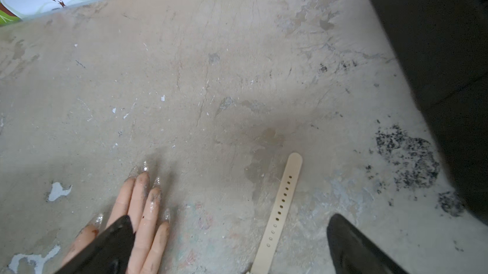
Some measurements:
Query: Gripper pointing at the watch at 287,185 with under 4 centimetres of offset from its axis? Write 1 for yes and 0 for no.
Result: 0
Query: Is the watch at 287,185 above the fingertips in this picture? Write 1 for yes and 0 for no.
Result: 1
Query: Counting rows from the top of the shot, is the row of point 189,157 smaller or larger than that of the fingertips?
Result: smaller
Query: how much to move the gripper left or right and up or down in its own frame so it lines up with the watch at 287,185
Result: 5.8 centimetres right; 6.1 centimetres down
